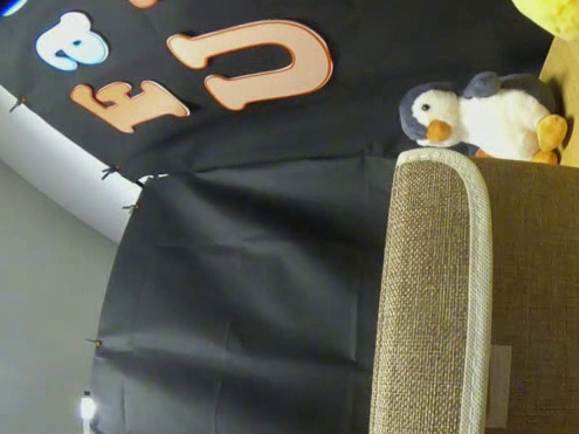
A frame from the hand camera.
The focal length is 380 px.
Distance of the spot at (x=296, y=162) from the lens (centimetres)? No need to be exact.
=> 129 cm.
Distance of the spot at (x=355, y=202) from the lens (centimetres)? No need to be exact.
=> 116 cm.
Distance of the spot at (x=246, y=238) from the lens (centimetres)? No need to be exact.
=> 132 cm.
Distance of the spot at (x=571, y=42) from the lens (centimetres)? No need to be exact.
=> 37 cm.
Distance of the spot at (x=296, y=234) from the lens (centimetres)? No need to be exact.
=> 122 cm.
